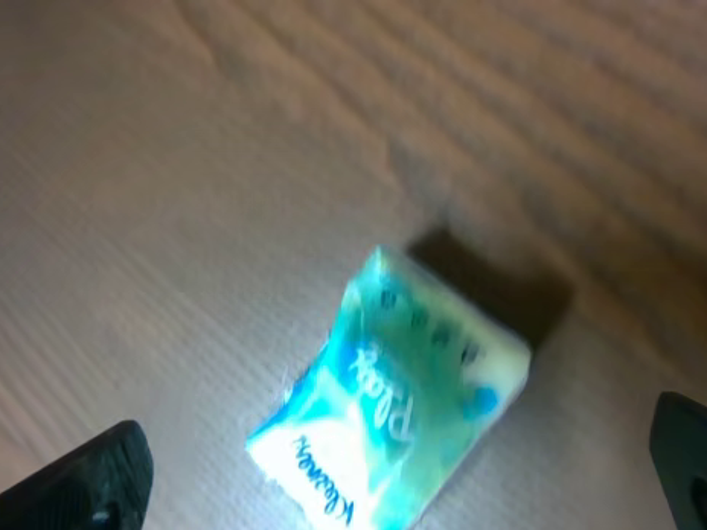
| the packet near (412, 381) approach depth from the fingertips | 3 centimeters. |
